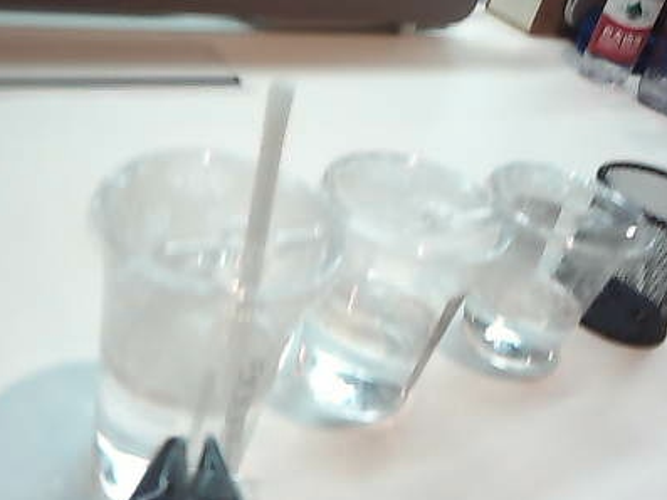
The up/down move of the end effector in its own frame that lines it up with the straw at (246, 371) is 12.6cm down.
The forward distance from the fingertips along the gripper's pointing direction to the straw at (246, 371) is 14.6cm.
